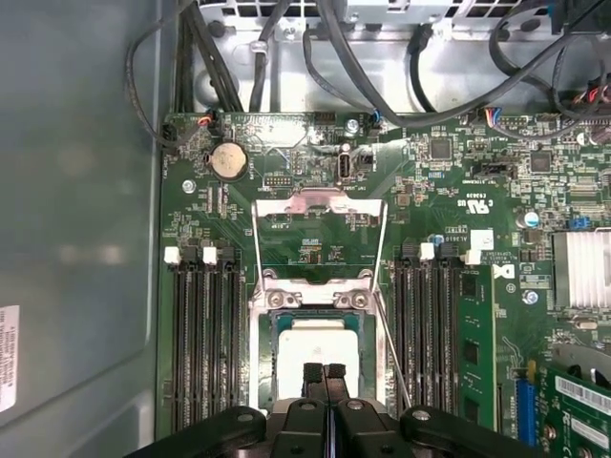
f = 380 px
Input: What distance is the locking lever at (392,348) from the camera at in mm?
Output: approx. 209 mm
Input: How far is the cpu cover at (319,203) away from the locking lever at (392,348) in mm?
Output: approx. 90 mm
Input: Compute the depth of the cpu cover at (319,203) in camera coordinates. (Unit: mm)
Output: approx. 216 mm
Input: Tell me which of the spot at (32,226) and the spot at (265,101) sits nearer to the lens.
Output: the spot at (32,226)
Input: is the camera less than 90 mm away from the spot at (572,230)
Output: no
